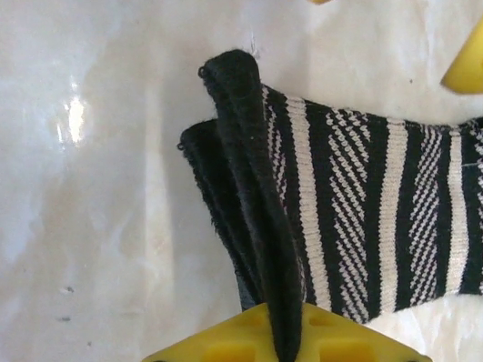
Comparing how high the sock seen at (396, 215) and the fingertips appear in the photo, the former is higher.
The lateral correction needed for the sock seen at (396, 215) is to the right.
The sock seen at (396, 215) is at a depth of 5.9 in.
